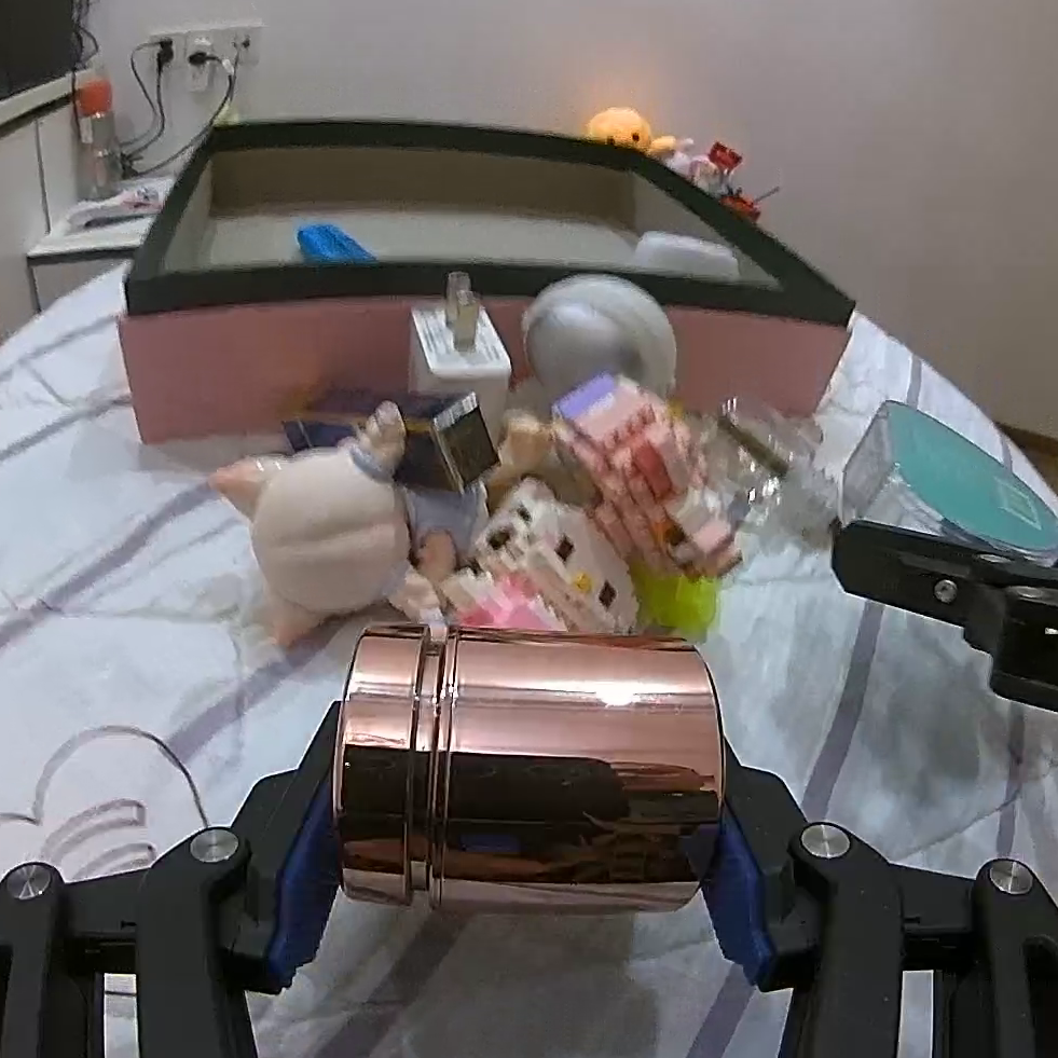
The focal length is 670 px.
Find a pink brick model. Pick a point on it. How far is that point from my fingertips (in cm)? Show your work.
Where the fingertips would meet: pixel (510, 716), depth ≈ 13.1 cm
Pink brick model: pixel (656, 508), depth ≈ 14.7 cm
Forward = object depth - fingertip depth = 14.7 - 13.1 = 1.6 cm
Right of the fingertips ≈ 3.3 cm
Down from the fingertips ≈ -4.3 cm
Distance = √(forward² + right² + down²) = √(1.6² + 3.3² + (-4.3)²) = 5.7 cm
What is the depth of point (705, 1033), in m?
0.102
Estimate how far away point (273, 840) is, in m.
0.076
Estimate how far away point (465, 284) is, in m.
0.175
